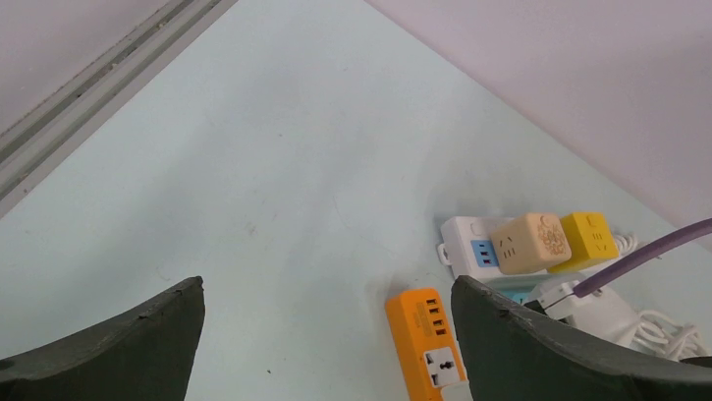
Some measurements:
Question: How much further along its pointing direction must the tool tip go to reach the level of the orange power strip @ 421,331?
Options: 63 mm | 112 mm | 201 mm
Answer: 112 mm

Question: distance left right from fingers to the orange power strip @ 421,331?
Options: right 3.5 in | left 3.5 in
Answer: right 3.5 in

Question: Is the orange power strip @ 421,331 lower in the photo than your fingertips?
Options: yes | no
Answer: yes

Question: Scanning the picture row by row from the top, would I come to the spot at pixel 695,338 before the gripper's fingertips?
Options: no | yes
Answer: no

